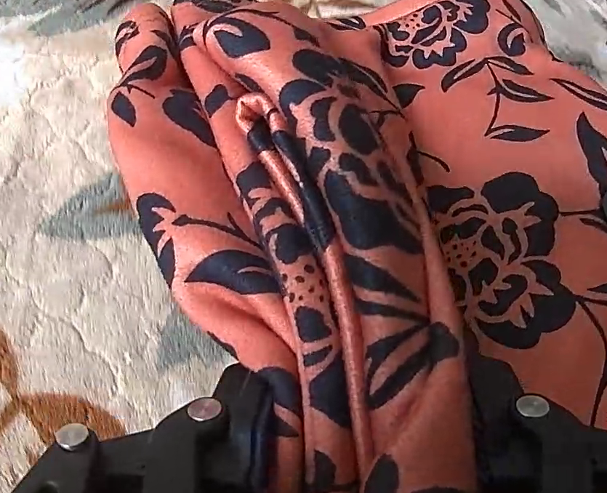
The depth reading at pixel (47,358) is 13.6 centimetres.
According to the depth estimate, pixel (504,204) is 14.6 centimetres from the camera.
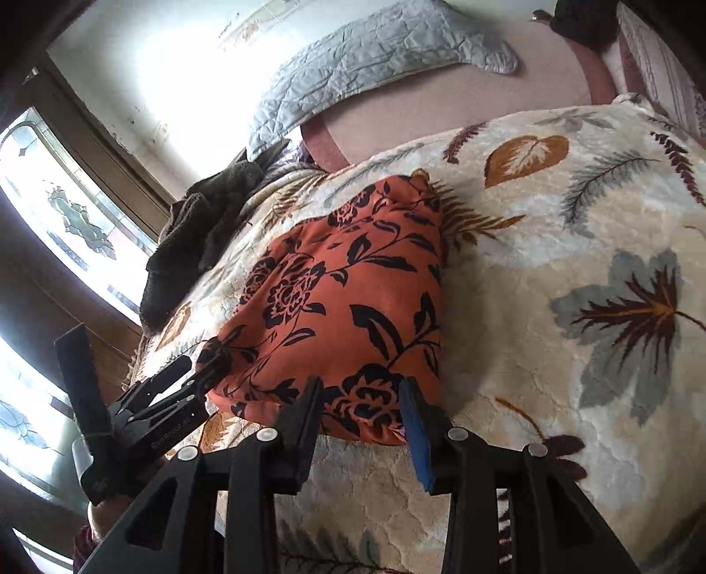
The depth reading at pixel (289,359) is 18.4 centimetres.
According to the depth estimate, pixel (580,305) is 15.4 centimetres from the camera.
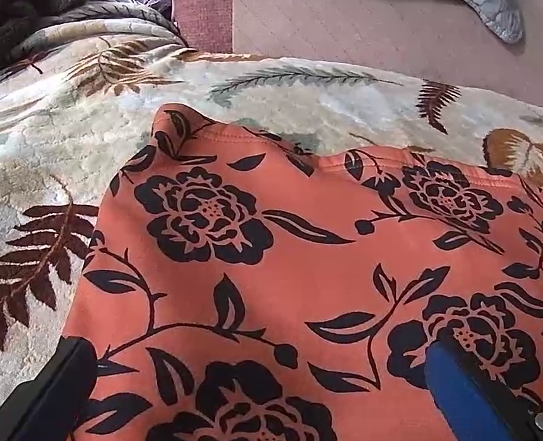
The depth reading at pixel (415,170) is 27.0 centimetres.
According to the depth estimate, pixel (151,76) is 40.8 centimetres from the camera.
